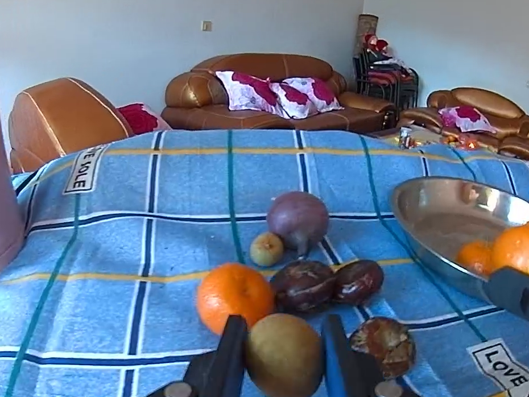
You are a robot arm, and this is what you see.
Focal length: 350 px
(1) In the real world, how wide is the purple round fruit @ (297, 218)? A rough figure will do. Use a full sentence.
Solution: The purple round fruit @ (297, 218) is approximately 5 cm in width.
(2) From the camera's point of view, is the brownish-green pear or the small greenish fruit @ (266, 249) farther away? Use a full sentence.
Solution: When the small greenish fruit @ (266, 249) and the brownish-green pear are compared by camera distance, the farther is the small greenish fruit.
(3) Judging from the image, how far is the small greenish fruit @ (266, 249) from the blue checked cloth @ (9, 390)? A rough figure will do. Use a full sentence.
Solution: The vector from the small greenish fruit @ (266, 249) to the blue checked cloth has a length of 21 cm.
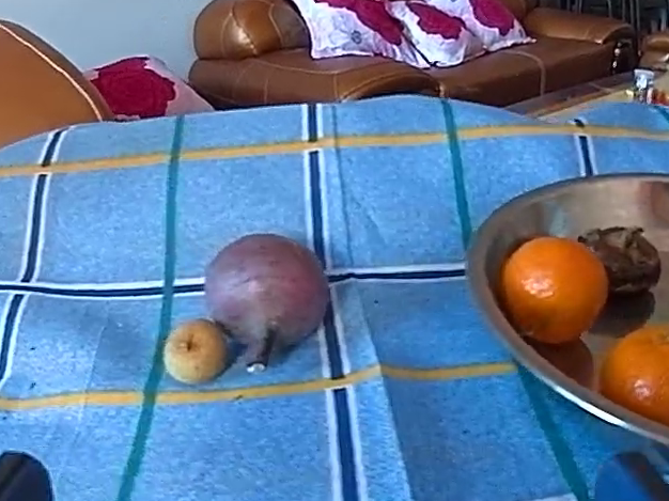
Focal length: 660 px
(4) In the real world, how wide is the purple-red fruit @ (266, 287)? A rough figure will do. Use a full sentence.
Solution: The purple-red fruit @ (266, 287) is approximately 5 cm in width.
(5) Judging from the image, how far is the purple-red fruit @ (266, 287) from the small yellow fruit @ (195, 350)? A rough figure will do. Use a full sentence.
Solution: The vector from the purple-red fruit @ (266, 287) to the small yellow fruit @ (195, 350) has a length of 4 cm.
